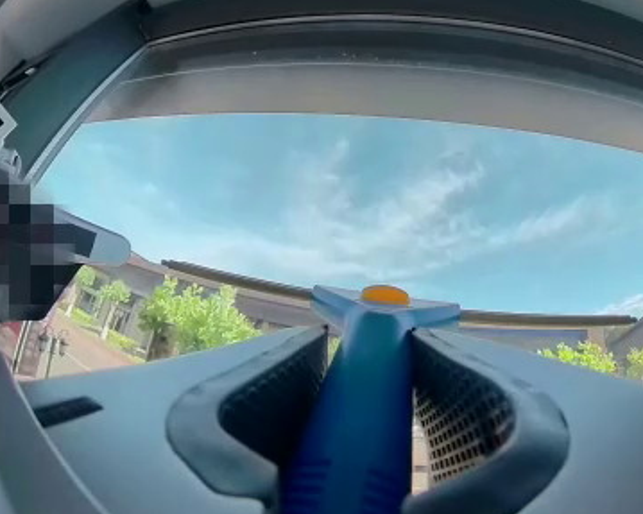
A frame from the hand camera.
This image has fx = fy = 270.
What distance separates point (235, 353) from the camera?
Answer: 0.081m
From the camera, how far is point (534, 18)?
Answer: 0.267m
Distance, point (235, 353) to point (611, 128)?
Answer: 0.765m
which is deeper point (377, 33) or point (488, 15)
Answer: Point (377, 33)
